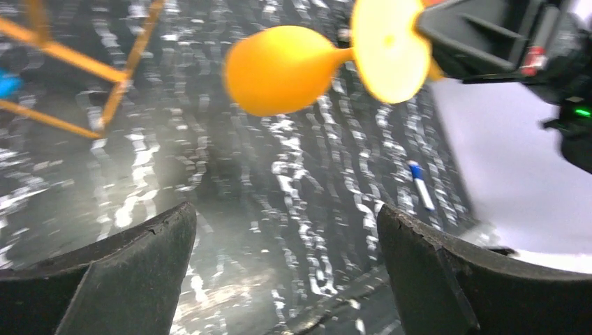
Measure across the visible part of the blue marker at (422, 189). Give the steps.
Real size ≈ 11.2 cm
Edge pixels: (412, 160), (430, 210)
Apparent size = √((430 − 412)² + (210 − 160)²) = 53 px
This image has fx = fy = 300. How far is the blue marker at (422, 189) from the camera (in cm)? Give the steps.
Distance = focal length × real size / apparent size = 300 × 11.2 / 53 = 63.4 cm
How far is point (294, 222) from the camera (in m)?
0.448
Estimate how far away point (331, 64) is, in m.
0.231
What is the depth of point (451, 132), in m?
0.777
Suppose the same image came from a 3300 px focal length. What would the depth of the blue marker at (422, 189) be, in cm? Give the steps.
Distance = focal length × real size / apparent size = 3300 × 11.2 / 53 = 697.4 cm
